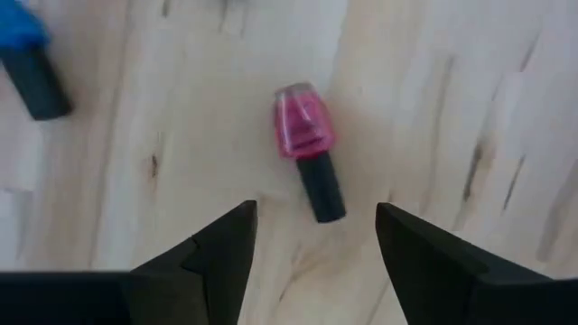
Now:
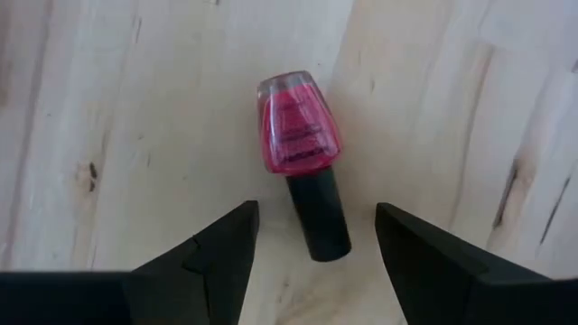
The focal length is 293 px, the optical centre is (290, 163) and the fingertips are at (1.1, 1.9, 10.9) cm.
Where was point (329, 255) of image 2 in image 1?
[329, 217]
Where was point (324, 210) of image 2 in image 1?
[324, 184]
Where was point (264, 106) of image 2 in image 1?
[278, 108]
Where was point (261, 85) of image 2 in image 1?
[276, 92]
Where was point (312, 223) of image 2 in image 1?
[315, 194]
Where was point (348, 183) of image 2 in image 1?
[343, 163]
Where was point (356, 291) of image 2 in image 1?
[354, 248]
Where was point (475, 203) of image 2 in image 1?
[447, 179]
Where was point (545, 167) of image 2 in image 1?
[503, 149]
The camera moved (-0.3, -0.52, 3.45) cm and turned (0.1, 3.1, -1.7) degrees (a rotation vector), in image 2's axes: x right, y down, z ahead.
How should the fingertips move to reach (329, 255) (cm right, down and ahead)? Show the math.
Match in image 1: (329, 217)
Lens distortion: small
With the camera's turn undone = (329, 217) rotated by (-0.1, -3.1, 1.7) degrees = (311, 218)
Shift in y = 218 - 255 = -37 px
Pixels from centre = 218 - 163 = 55 px
Depth = (focal length * move down - pixels from centre * move ahead) / shift = (293 * (-0.52) - 55 * 3.45) / (-37) = (-152.36 - 189.75) / (-37) = -342.11 / (-37) = 9.2 cm
Right of the camera = (x - centre x) * depth / focal length = (329 - 290) * 9.2 / 293 = 1.2 cm
Down from the camera = (y - centre y) * depth / focal length = (255 - 163) * 9.2 / 293 = 2.9 cm
Offset = (right, down, depth) - fingertips = (1.2, 2.9, 9.2) - (1.1, 1.9, 10.9) = (0.1, 1.0, -1.7) cm
Is that point where the fingertips would close? yes
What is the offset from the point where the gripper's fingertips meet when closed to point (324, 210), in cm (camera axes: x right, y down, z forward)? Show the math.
Match in image 1: (324, 184)
Lens distortion: small
With the camera's turn undone = (324, 184) rotated by (-0.1, -3.1, 1.7) degrees = (307, 185)
Shift in y = 185 - 210 = -25 px
Pixels from centre = 185 - 163 = 22 px
Depth = (focal length * move down - pixels from centre * move ahead) / shift = (293 * (-0.52) - 22 * 3.45) / (-25) = (-152.36 - 75.9) / (-25) = -228.26 / (-25) = 9.1 cm
Right of the camera = (x - centre x) * depth / focal length = (324 - 290) * 9.1 / 293 = 1.1 cm
Down from the camera = (y - centre y) * depth / focal length = (210 - 163) * 9.1 / 293 = 1.5 cm
Offset = (right, down, depth) - fingertips = (1.1, 1.5, 9.1) - (1.1, 1.9, 10.9) = (0.0, -0.4, -1.8) cm
Is that point where the fingertips would close? yes
